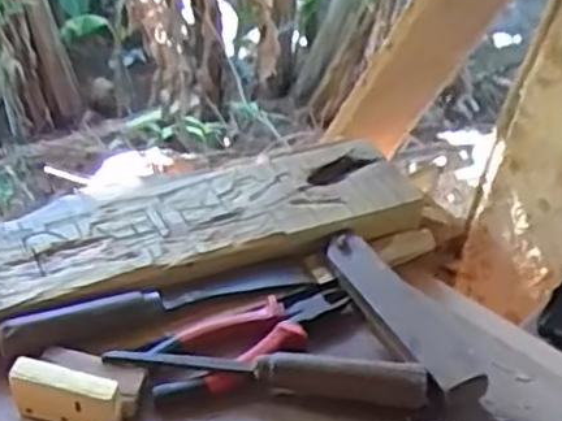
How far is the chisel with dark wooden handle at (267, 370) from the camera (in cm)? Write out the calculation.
Opposite edges: (105, 352), (428, 389)
True size parallel to the image plane ~ 25.3 cm
Size in the image = sqrt((428 - 105)**2 + (389 - 352)**2) = 325 px
Focal length ~ 800 px
Distance from the camera = focal length * true size / size in the image = 800 * 25.3 / 325 = 62.3 cm
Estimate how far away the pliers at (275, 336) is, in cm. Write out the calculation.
Opposite edges: (152, 386), (349, 301)
True size parallel to the image plane ~ 17.6 cm
Size in the image = sqrt((349 - 152)**2 + (386 - 301)**2) = 215 px
Distance from the camera = focal length * true size / size in the image = 800 * 17.6 / 215 = 65.5 cm
